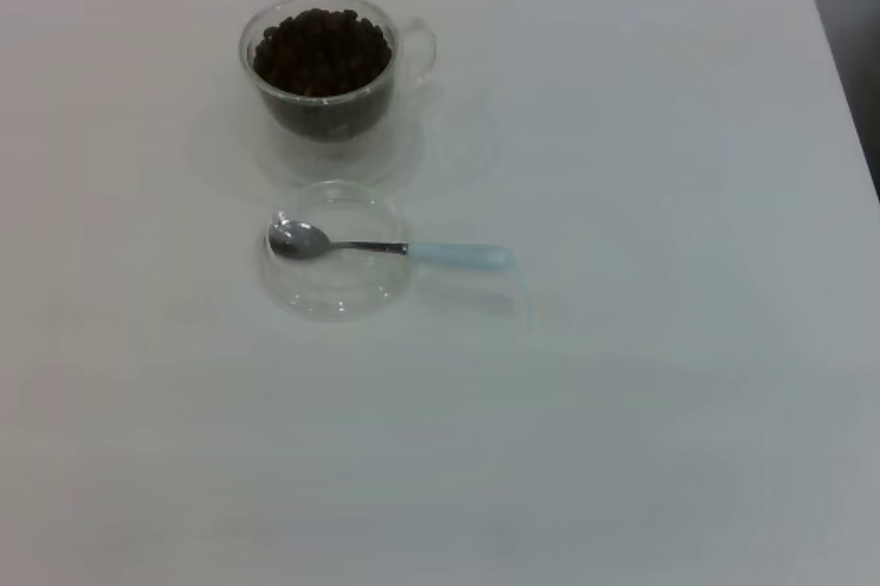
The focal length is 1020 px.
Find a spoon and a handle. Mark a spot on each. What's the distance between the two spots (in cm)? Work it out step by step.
Spoon: at (291, 239), depth ≈ 57.3 cm
Handle: at (467, 256), depth ≈ 57.4 cm
Offset in the image plane ≈ 9.9 cm
Depth offset = 57.4 − 57.3 = 0.1 cm
Total distance = √(offset in the image plane² + depth offset²) = √(9.9² + 0.1²) = 9.9 cm
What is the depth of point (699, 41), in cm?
67.1
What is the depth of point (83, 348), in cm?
53.6
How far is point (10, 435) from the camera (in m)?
0.509
